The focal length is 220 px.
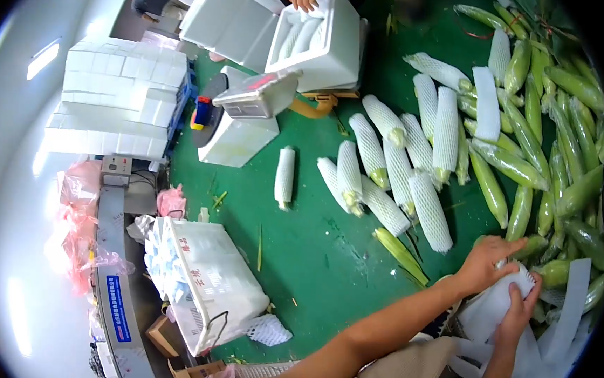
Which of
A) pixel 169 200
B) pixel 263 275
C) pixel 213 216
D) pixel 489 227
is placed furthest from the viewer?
pixel 169 200

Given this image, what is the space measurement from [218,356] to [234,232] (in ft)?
3.647

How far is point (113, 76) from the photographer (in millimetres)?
1354

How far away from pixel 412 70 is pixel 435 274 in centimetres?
65.2

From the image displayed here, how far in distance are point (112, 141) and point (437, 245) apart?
2.650 meters

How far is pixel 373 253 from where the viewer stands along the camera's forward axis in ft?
2.079

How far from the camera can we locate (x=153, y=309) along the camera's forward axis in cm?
131.0

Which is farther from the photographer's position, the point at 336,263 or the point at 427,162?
the point at 336,263

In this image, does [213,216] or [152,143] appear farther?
[152,143]

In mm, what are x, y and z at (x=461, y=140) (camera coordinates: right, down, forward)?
(421, -131, 441)

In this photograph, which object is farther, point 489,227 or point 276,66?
point 276,66

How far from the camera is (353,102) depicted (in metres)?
0.715

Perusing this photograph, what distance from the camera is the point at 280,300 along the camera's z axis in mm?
868

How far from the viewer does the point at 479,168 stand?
0.412m

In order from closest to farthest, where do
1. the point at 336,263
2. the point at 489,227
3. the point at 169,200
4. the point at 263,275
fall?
1. the point at 489,227
2. the point at 336,263
3. the point at 263,275
4. the point at 169,200

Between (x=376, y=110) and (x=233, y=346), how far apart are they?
1.559 m

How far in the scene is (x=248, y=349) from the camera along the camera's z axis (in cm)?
98.2

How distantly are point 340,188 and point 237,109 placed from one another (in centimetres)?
36.7

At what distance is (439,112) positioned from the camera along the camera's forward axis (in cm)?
44.7

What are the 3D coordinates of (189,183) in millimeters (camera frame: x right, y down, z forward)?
(-992, -56, 1733)

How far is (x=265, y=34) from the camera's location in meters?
0.921

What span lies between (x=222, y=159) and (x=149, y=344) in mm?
1646

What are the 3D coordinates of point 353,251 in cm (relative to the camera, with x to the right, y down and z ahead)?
(17.3, 20.8, 68.3)
